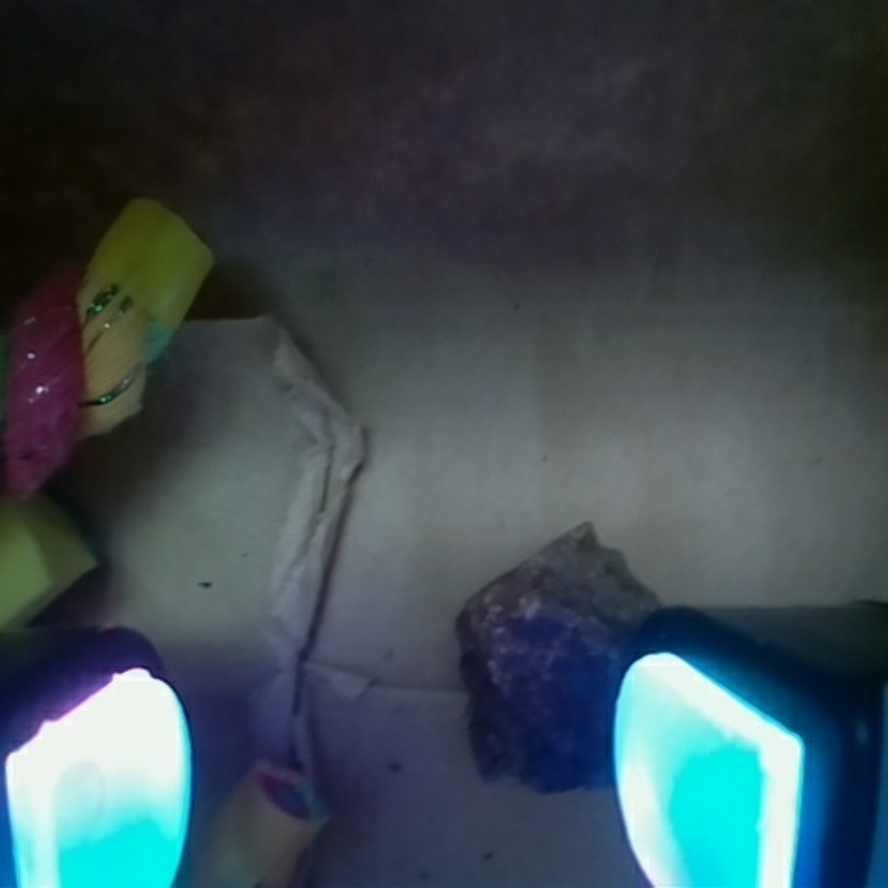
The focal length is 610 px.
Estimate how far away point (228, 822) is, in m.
0.08
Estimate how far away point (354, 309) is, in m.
0.10
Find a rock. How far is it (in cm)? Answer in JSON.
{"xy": [546, 629], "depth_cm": 9.0}
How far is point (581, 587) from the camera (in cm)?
9.1
